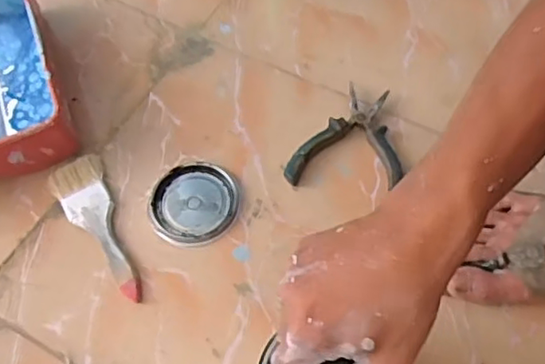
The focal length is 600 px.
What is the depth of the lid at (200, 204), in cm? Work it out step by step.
Edges: (149, 203), (240, 203)
Physical size ≈ 9.8 cm
Size in the image = 240 - 149 = 91 px
Distance = focal length * physical size / size in the image = 600 * 9.8 / 91 = 64.6 cm
